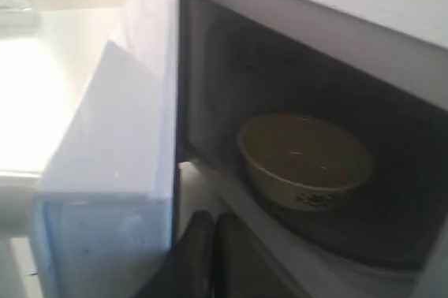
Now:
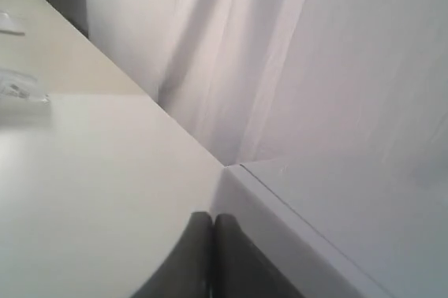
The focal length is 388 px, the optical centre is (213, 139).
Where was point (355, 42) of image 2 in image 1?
out of view
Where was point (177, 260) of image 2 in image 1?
on the gripper
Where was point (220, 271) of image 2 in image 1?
on the gripper
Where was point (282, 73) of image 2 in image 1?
out of view
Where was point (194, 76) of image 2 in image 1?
out of view
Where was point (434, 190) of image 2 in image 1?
out of view
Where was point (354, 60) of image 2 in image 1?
out of view
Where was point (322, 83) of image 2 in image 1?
out of view
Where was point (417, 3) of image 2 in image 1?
out of view
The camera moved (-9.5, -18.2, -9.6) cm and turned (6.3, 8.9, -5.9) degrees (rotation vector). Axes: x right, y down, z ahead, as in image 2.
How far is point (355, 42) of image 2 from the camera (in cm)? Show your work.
Same point in image 1: out of view, so can't triangulate
Depth ≈ 79.6 cm
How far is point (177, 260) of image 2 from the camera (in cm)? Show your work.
Same point in image 1: it moves with the camera, so can't triangulate
Depth ≈ 8.7 cm
